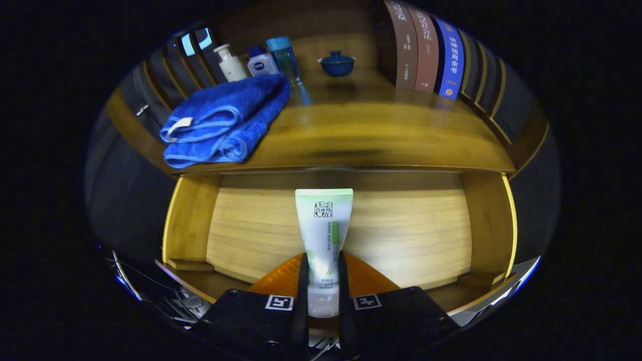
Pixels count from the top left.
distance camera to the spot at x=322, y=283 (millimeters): 110
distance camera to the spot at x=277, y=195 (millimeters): 269
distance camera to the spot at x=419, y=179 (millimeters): 241
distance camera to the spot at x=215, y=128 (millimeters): 149
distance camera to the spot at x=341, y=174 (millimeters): 268
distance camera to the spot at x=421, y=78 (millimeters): 175
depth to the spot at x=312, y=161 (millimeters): 160
